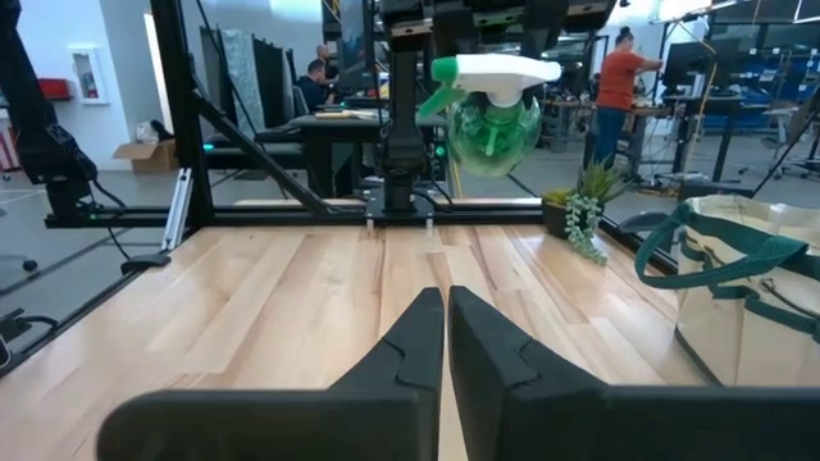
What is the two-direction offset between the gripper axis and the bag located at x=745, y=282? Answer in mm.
Right by 233 mm / down by 81 mm.
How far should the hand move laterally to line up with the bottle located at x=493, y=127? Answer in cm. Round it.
Right by 6 cm.
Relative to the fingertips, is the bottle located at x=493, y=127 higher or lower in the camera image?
Higher.
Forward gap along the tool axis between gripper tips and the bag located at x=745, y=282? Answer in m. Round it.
0.17 m.
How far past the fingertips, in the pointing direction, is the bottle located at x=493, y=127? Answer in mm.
260 mm.
